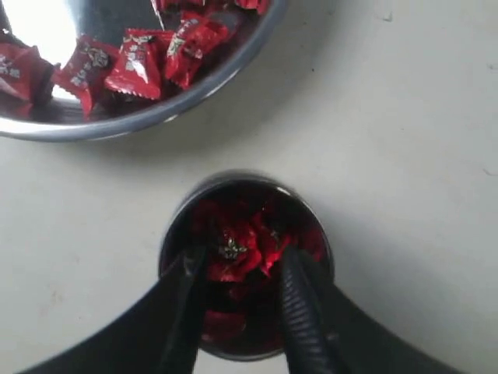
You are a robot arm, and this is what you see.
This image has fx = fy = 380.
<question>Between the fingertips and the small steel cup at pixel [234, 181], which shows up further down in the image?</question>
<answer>The fingertips.</answer>
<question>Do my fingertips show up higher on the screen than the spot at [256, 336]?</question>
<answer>Yes.</answer>
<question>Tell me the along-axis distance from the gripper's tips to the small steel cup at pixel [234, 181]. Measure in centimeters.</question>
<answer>3.7</answer>
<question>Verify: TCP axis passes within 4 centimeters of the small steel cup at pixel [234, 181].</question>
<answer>Yes.</answer>
